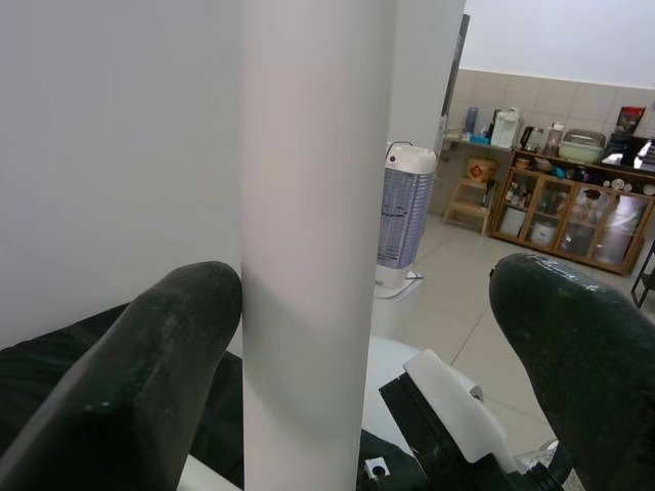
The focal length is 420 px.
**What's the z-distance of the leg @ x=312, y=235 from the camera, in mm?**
Around 89 mm.

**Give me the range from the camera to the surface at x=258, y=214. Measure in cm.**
Around 9.1 cm.

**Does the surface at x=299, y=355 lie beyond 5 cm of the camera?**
Yes.

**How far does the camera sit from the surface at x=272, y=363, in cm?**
Around 9.8 cm.

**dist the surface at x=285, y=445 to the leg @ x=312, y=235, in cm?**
Around 5.4 cm.

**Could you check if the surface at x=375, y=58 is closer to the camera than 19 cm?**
Yes.

